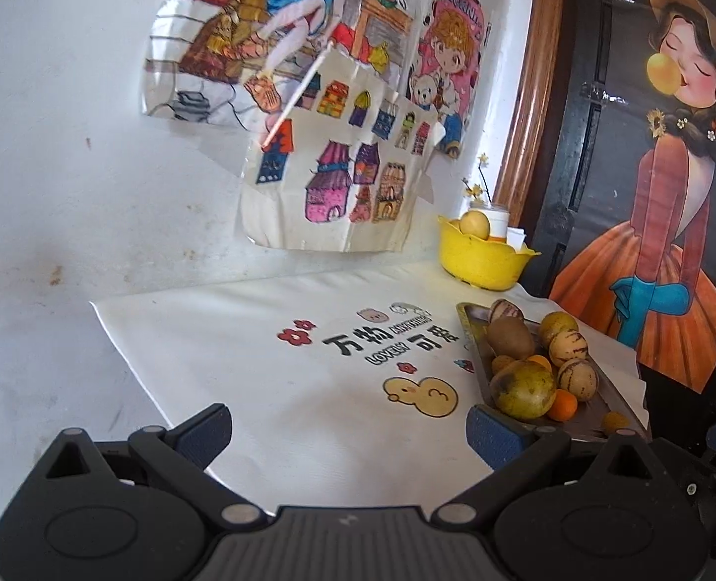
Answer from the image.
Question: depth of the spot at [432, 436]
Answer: 24.3 cm

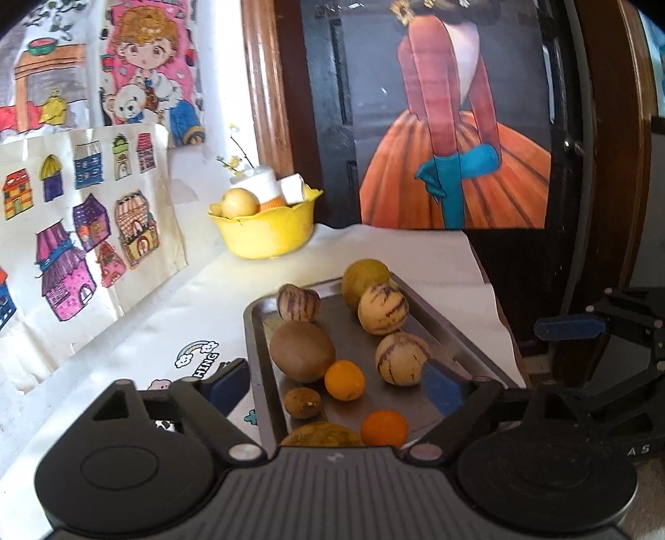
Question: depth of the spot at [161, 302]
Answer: 43.3 cm

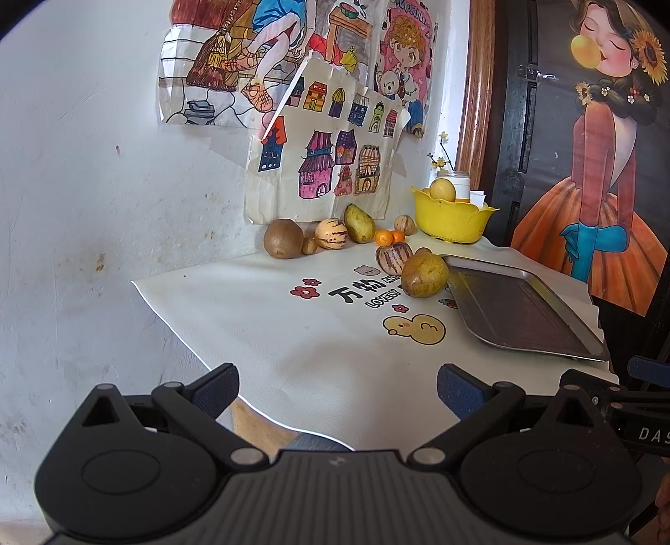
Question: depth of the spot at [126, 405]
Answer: 7.0 cm

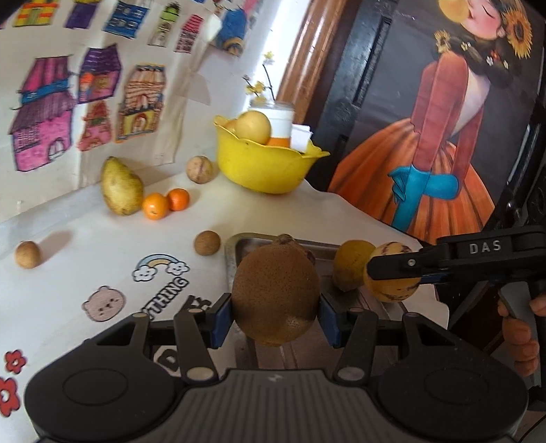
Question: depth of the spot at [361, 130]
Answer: 69.8 cm

